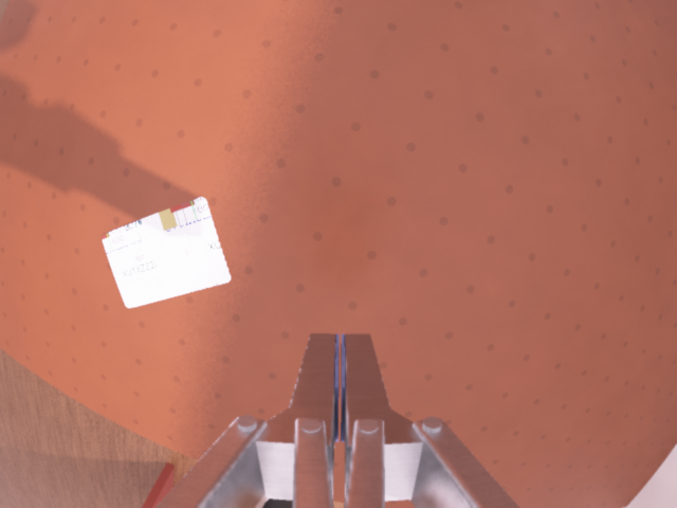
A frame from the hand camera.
Compare the point at <145, 423> with the point at <72, 400>: which one is closer to the camera?
Pretty sure it's the point at <145, 423>.
0.3 m — is the card @ <166, 254> closer than that to the camera? (yes/no)
yes
Find the distance between the point at <167, 423> and the camera.
Looks like 0.235 m.
What's the camera's distance to the point at <569, 76>?
0.174 m.
